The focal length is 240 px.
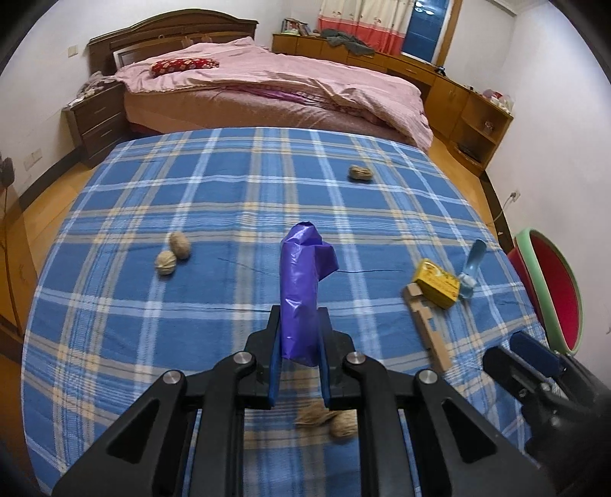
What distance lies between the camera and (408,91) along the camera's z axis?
118.0 centimetres

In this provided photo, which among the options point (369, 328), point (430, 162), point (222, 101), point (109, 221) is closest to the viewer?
point (369, 328)

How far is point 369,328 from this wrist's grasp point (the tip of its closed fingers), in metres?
0.057

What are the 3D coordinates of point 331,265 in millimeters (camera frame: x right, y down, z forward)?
(17, 7, 135)

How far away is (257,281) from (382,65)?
10.485ft

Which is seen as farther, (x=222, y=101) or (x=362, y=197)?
(x=222, y=101)

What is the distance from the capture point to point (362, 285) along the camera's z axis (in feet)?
0.580

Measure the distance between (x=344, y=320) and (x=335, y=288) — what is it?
0.026m

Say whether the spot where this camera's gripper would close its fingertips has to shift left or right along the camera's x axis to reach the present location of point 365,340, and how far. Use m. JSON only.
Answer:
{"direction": "right", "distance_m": 0.044}

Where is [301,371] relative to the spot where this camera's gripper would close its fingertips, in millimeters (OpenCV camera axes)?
(0, 38, 1)

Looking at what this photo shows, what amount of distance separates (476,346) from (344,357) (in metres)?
0.159

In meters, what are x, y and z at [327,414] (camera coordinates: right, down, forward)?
(0.014, 0.090, 0.108)

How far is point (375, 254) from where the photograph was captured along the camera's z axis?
199 millimetres

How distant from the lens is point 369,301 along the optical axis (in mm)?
169

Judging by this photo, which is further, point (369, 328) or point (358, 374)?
point (369, 328)

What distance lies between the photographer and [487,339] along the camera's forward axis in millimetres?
155

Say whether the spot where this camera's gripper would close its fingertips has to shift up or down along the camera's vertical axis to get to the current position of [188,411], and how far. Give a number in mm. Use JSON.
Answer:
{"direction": "down", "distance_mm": 19}

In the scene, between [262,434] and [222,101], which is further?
[222,101]

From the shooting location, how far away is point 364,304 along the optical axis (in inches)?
6.58

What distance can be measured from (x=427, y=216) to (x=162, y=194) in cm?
29.9

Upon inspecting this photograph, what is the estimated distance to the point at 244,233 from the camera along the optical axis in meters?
0.193

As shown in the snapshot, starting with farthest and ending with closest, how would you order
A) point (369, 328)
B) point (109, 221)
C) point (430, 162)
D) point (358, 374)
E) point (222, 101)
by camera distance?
point (222, 101), point (430, 162), point (109, 221), point (369, 328), point (358, 374)

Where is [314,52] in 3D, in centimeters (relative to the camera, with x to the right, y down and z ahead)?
(16.5, -266.9, 227.5)

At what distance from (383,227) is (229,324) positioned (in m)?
0.166

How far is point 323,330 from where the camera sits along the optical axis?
9.6cm

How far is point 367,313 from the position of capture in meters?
0.162
